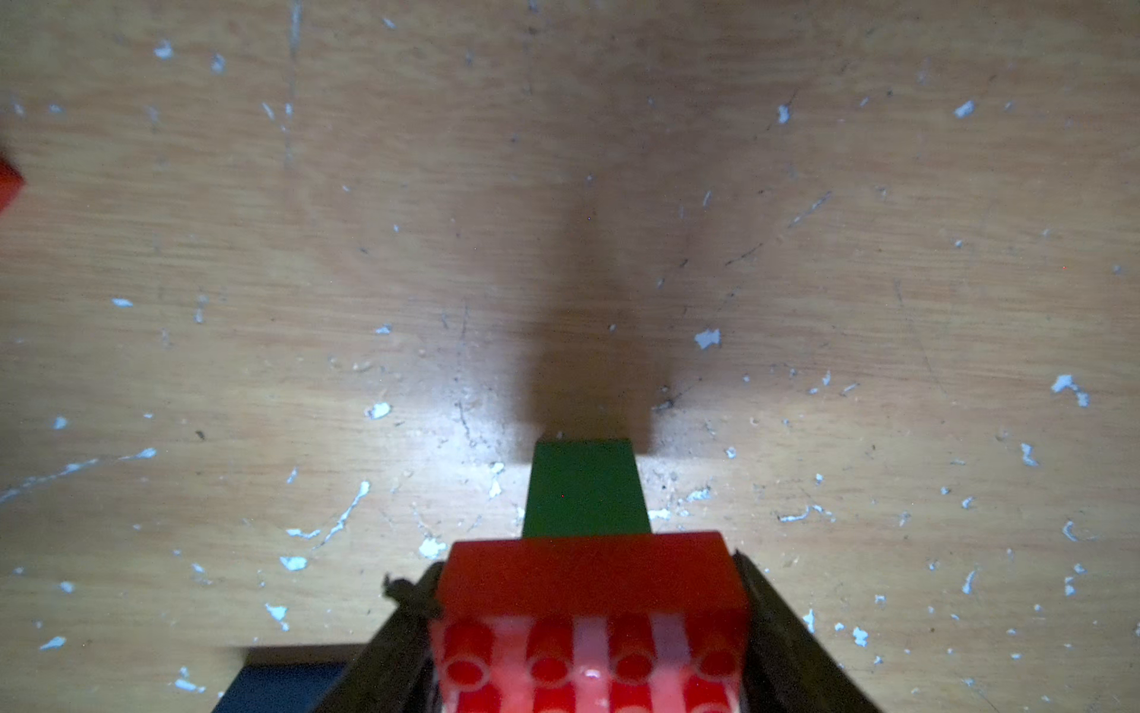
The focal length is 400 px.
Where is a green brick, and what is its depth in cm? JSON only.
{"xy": [586, 487], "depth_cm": 11.4}
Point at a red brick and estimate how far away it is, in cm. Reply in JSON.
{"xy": [592, 577], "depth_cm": 7.9}
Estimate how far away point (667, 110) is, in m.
0.100
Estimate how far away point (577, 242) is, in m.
0.110
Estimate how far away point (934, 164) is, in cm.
10.6
